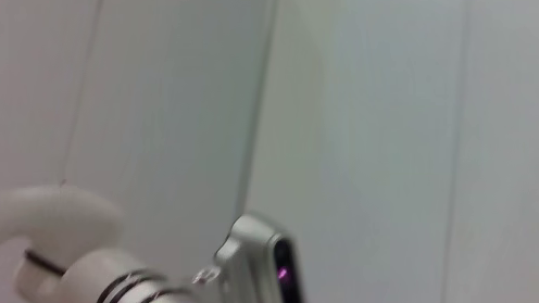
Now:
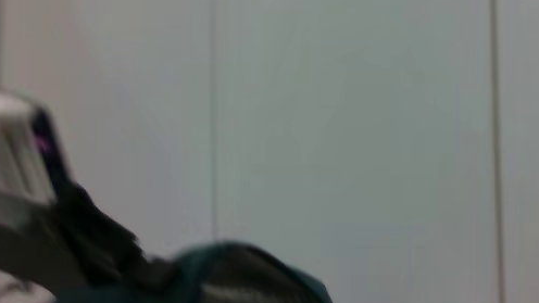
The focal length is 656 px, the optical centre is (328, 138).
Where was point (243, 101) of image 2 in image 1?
[487, 251]
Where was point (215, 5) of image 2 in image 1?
[468, 140]
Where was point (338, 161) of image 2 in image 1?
out of view
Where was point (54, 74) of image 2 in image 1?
[300, 179]
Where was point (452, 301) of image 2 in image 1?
out of view
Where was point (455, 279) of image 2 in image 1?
out of view
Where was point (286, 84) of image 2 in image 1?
out of view
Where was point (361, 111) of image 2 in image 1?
out of view
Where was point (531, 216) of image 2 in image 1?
out of view
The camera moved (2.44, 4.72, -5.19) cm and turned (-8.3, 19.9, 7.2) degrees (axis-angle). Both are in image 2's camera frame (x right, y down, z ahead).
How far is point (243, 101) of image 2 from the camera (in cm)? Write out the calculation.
Same point in image 1: (487, 251)
Lens distortion: small
With the camera's turn undone = (487, 251) rotated by (8.3, -19.9, -7.2) degrees = (262, 147)
Shift in y = 147 - 101 = 46 px
Pixels from centre = 147 - 138 = 9 px
Depth = (focal length * move down - pixels from centre * move ahead) / shift = (656 * 4.72 - 9 * (-5.19)) / 46 = (3096.32 - (-46.71)) / 46 = 3143.03 / 46 = 68.3 cm
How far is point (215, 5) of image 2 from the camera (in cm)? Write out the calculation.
Same point in image 1: (468, 140)
Lens distortion: small
With the camera's turn undone = (468, 140) rotated by (8.3, -19.9, -7.2) degrees = (231, 41)
Shift in y = 41 - 5 = 36 px
Pixels from centre = 41 - 138 = -97 px
Depth = (focal length * move down - pixels from centre * move ahead) / shift = (656 * 4.72 - (-97) * (-5.19)) / 36 = (3096.32 - 503.43) / 36 = 2592.89 / 36 = 72.0 cm
